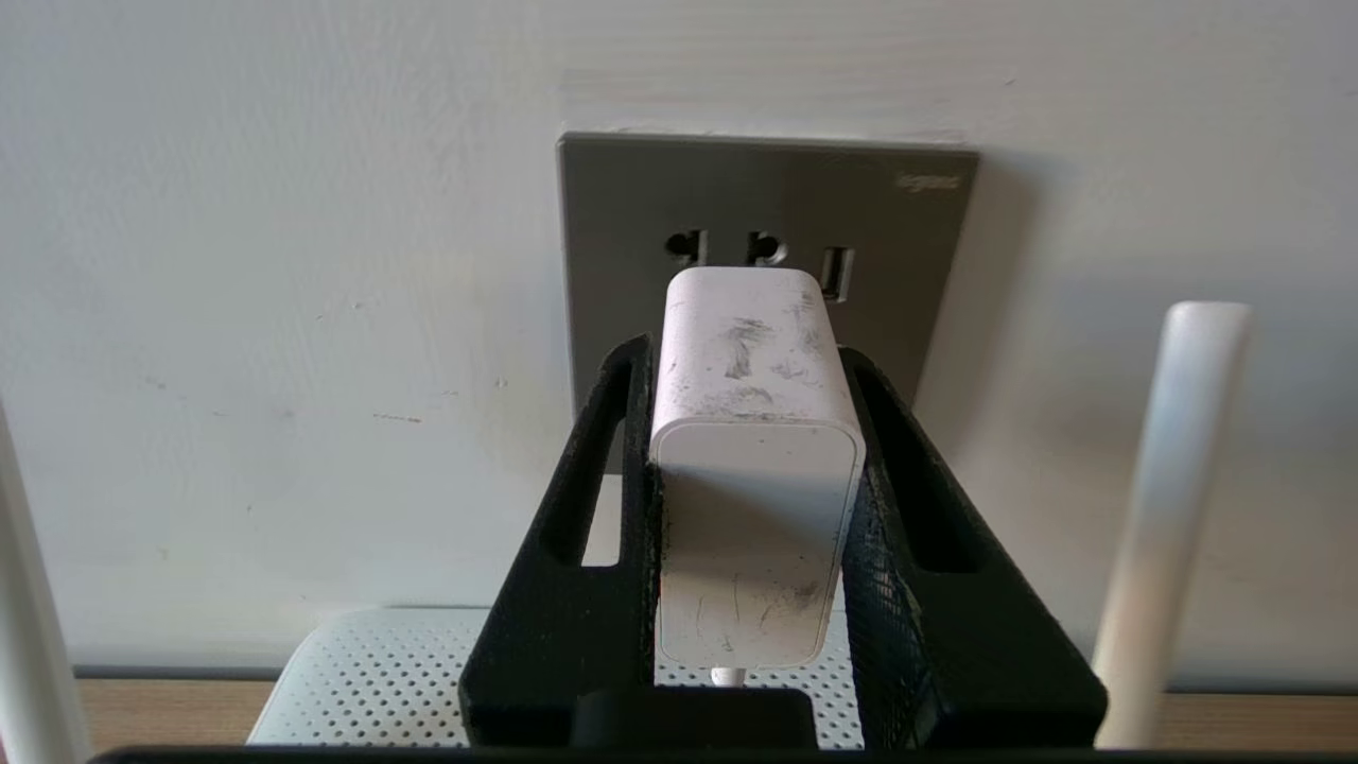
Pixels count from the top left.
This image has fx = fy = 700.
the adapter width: 2.8 cm
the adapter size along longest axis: 6.9 cm
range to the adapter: 9.4 cm
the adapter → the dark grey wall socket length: 7.6 cm
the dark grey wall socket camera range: 15.0 cm
